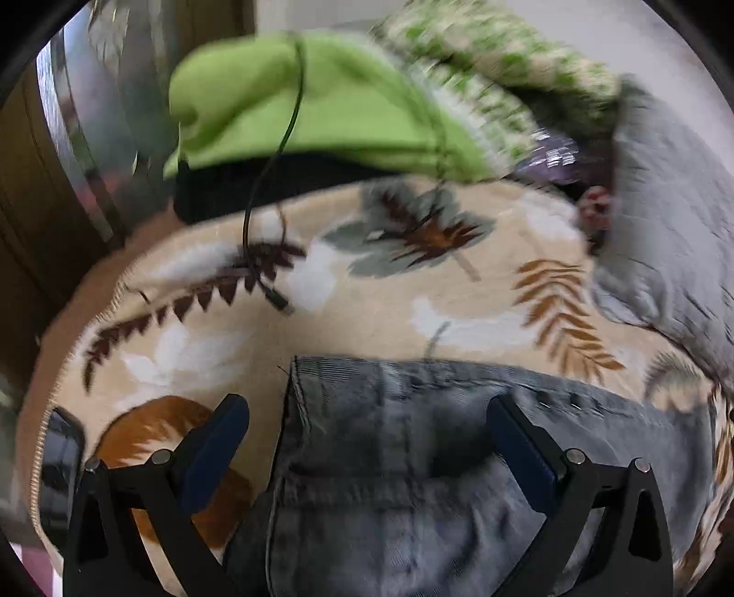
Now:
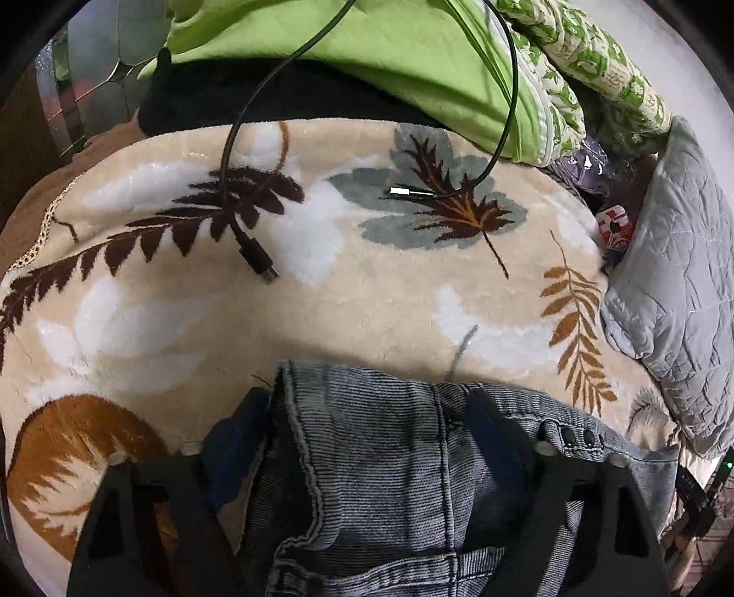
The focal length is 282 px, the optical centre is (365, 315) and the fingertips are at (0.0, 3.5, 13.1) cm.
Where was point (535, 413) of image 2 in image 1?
[500, 380]
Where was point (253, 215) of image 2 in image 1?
[272, 273]
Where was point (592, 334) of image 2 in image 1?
[580, 311]
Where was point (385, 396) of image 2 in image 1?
[362, 372]
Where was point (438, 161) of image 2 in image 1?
[403, 204]
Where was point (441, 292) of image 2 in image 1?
[416, 302]
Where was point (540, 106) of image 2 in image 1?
[471, 130]
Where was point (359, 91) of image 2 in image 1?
[329, 166]
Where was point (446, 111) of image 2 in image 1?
[396, 164]
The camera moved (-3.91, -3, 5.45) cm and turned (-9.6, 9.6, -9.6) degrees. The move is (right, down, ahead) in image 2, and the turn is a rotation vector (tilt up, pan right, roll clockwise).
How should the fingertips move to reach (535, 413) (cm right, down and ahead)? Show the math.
Same point in image 1: (500, 380)
Lens distortion: too large to triangulate
Depth by eye ≈ 14.0 cm
Right of the camera ≈ 10.2 cm
Down from the camera ≈ 5.9 cm
From the fingertips = (right, down, depth) − fingertips = (10.2, 5.9, 14.0) − (0.0, 3.5, 13.1) = (10.2, 2.4, 0.9) cm
Between the fingers? no
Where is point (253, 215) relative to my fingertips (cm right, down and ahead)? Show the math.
Same point in image 1: (272, 273)
Lens distortion: too large to triangulate
Depth by eye ≈ 14.4 cm
Right of the camera ≈ -6.3 cm
Down from the camera ≈ -5.7 cm
From the fingertips = (right, down, depth) − fingertips = (-6.3, -5.7, 14.4) − (0.0, 3.5, 13.1) = (-6.3, -9.2, 1.3) cm
Between the fingers? no
